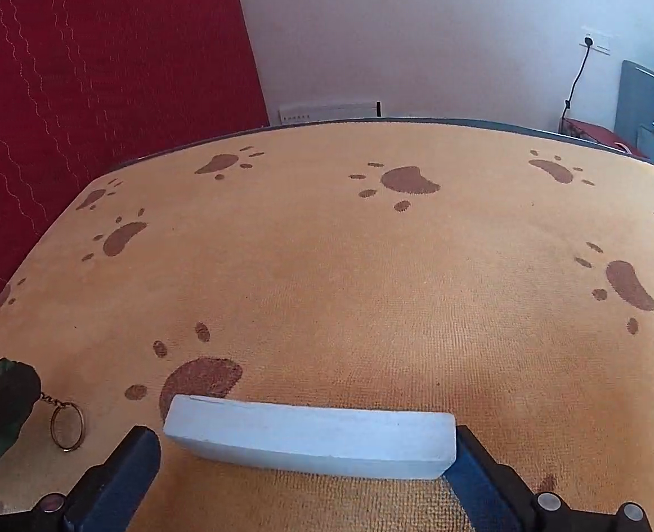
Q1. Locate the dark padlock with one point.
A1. No dark padlock in view, so I can't say.

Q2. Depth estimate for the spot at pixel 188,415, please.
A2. 9.3cm.

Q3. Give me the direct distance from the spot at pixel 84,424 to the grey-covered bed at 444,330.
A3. No grey-covered bed in view, so I can't say.

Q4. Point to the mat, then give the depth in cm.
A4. 412,298, 15.9cm

